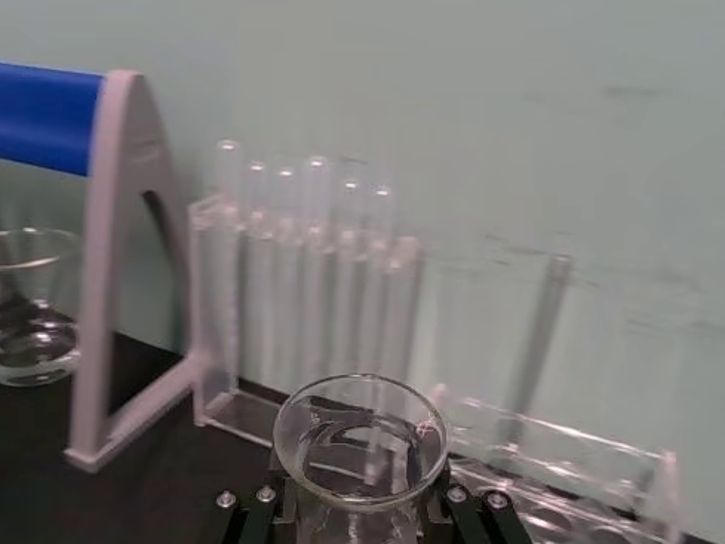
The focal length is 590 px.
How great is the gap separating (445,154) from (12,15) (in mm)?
414

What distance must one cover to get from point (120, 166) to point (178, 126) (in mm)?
109

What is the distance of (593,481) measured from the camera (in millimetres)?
417

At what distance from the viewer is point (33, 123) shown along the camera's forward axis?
39.6cm

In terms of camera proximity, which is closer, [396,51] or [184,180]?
[396,51]

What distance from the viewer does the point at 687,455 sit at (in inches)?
15.60

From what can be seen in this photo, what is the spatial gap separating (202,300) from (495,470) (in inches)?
9.86

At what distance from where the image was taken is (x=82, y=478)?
404mm

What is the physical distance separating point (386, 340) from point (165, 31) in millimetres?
296

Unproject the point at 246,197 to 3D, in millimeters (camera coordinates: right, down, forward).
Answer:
(-81, -52, 404)

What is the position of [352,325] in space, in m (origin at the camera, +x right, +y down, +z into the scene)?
(-0.009, 0.042, 0.465)

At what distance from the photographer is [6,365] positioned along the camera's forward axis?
48.1cm

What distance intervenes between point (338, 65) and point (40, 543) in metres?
0.36

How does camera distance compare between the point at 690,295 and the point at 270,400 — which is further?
the point at 270,400

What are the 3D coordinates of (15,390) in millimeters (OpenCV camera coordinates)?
(-298, 102, 484)

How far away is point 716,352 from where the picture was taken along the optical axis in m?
0.36

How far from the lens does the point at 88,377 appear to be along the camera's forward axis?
1.311ft

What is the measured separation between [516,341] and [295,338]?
18.1cm

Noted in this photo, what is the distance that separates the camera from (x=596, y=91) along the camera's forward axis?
340 mm

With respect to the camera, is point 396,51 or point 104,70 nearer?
point 396,51

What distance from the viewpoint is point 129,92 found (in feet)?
1.20
